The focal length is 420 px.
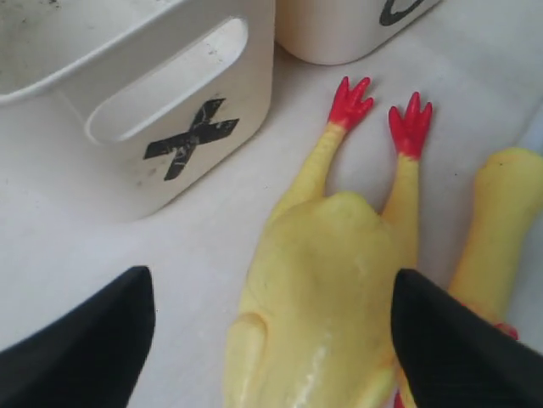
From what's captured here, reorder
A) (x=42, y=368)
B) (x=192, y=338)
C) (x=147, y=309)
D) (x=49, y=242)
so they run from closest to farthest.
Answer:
(x=42, y=368), (x=147, y=309), (x=192, y=338), (x=49, y=242)

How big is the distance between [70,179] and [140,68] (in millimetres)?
73

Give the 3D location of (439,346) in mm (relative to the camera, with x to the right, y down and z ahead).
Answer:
(36, 34, 90)

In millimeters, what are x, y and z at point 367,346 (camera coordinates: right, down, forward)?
(40, 67, 174)

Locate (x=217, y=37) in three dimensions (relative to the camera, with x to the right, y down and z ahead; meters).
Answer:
(-0.041, -0.114, 0.326)

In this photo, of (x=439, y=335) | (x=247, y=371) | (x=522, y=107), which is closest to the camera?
(x=439, y=335)

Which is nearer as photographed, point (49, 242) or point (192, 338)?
point (192, 338)

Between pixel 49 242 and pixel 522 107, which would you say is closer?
pixel 49 242

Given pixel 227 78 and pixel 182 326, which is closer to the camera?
pixel 227 78

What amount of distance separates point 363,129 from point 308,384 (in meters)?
0.175

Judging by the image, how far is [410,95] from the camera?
0.983 feet

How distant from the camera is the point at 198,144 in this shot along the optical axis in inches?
9.22

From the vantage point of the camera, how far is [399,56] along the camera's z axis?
31.5 cm

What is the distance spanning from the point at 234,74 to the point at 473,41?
0.211 meters

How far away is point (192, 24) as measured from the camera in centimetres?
15.9

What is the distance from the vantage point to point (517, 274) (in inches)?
9.65

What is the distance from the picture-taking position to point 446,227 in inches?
10.18

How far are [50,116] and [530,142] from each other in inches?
11.15

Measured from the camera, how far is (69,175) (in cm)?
19.1

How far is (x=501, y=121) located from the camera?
11.36 inches

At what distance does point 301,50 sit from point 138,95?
123 mm

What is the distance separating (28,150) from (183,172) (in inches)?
3.59

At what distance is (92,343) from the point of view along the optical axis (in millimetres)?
82
